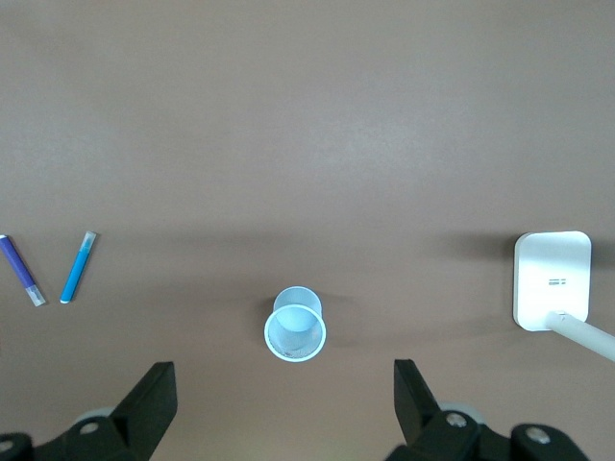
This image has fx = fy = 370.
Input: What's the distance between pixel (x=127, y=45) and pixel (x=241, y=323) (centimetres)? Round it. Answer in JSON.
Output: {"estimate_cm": 49}
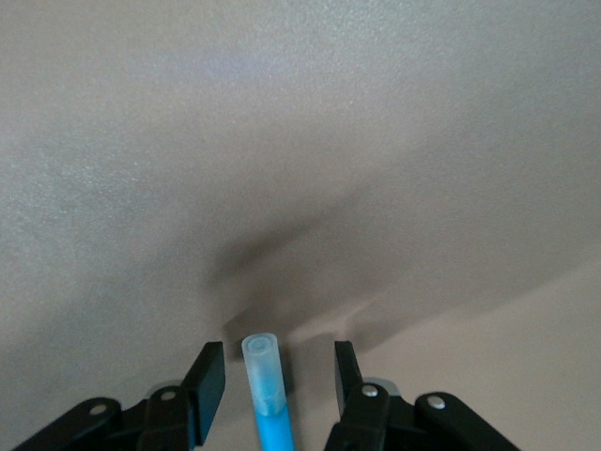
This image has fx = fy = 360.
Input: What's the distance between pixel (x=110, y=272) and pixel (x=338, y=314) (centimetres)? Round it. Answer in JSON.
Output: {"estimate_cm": 10}
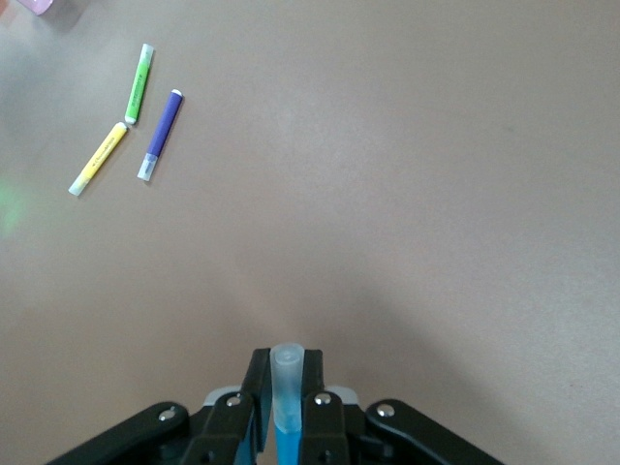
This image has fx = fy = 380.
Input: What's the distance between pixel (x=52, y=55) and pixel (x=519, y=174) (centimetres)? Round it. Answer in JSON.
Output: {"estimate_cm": 87}
